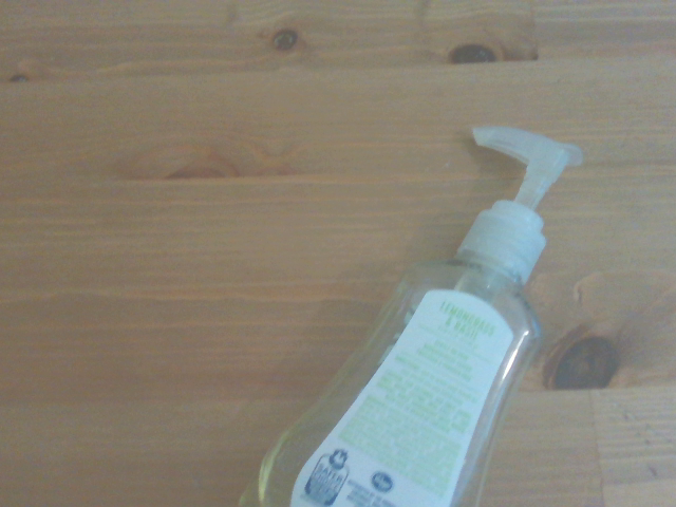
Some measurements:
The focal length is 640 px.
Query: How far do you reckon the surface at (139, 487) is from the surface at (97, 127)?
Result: 14.6 centimeters
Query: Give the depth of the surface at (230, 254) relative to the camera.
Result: 25.8 centimeters
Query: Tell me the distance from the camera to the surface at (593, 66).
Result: 27.3 centimeters
